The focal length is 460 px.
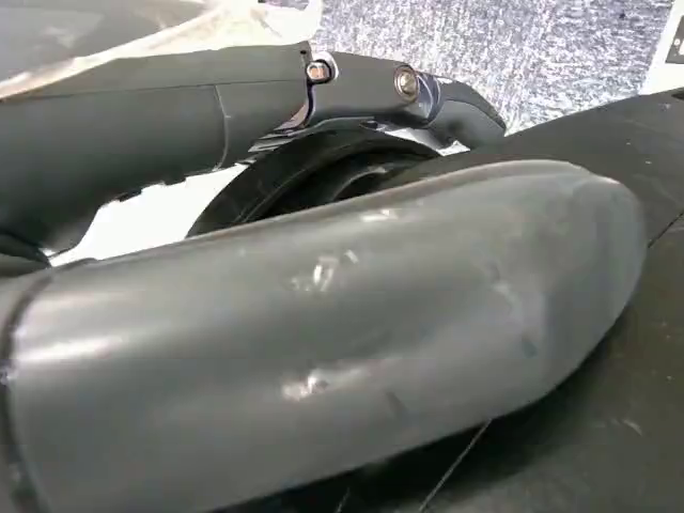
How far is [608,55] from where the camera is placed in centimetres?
67.9

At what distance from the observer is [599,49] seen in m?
0.693

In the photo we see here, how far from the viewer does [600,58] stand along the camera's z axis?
0.689 metres

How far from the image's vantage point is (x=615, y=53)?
67.2cm

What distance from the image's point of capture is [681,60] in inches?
23.48
